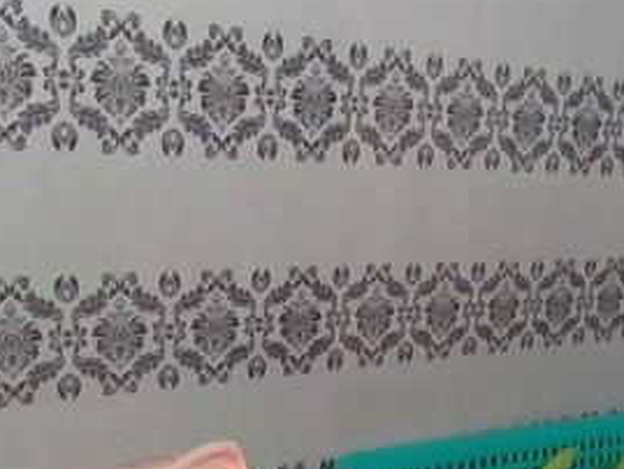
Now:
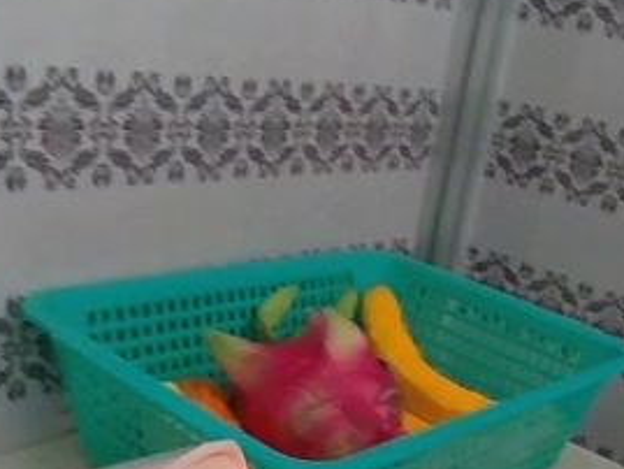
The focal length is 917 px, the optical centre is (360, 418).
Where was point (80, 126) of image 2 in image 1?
[390, 312]
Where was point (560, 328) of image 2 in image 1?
out of view
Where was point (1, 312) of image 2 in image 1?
out of view
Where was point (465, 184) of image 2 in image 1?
out of view
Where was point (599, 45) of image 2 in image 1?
out of view
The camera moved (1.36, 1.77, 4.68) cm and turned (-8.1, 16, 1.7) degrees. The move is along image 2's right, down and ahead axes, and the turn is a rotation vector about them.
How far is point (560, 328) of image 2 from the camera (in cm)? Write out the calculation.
In image 1: out of view, so can't triangulate
Depth by eye ≈ 67.9 cm
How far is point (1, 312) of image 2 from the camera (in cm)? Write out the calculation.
In image 1: out of view, so can't triangulate
Depth by eye ≈ 55.0 cm
